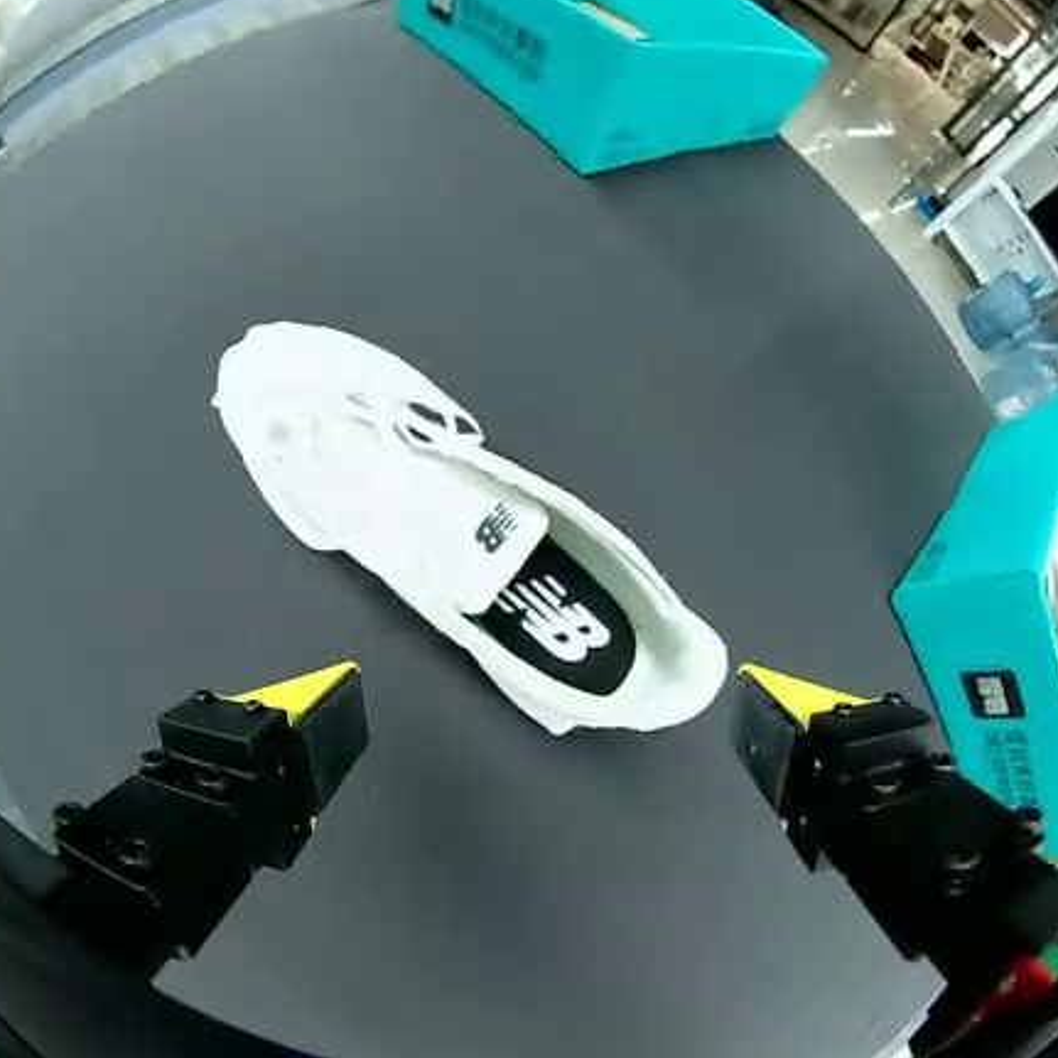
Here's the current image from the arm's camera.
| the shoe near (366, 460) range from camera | 21 centimetres |
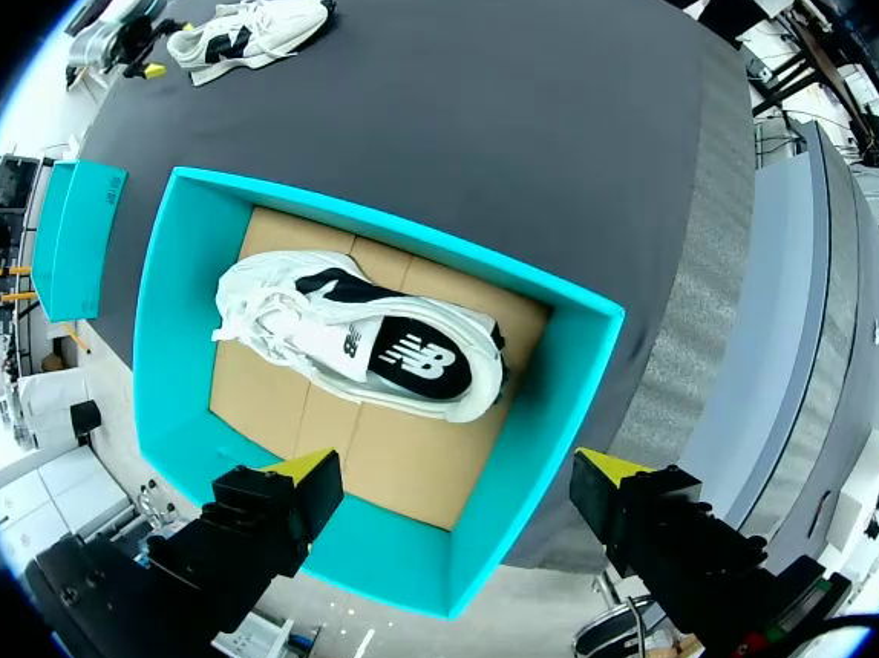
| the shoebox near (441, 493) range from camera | 33 centimetres |
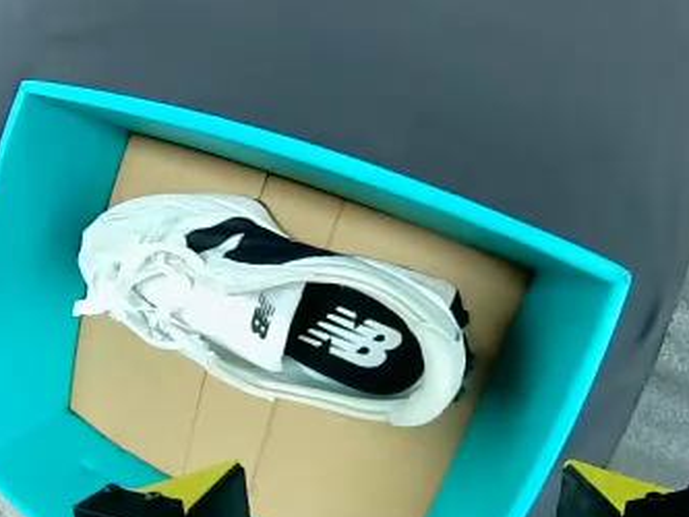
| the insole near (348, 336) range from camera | 27 centimetres |
